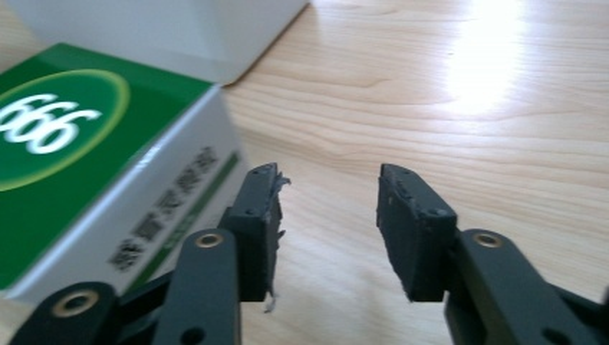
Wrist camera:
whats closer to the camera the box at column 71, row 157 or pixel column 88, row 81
The box at column 71, row 157
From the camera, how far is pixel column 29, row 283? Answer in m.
0.068 m
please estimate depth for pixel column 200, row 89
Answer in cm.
10.0 cm
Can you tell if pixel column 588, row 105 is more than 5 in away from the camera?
Yes
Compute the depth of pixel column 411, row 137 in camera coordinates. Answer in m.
0.177 m
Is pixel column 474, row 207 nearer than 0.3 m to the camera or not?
Yes
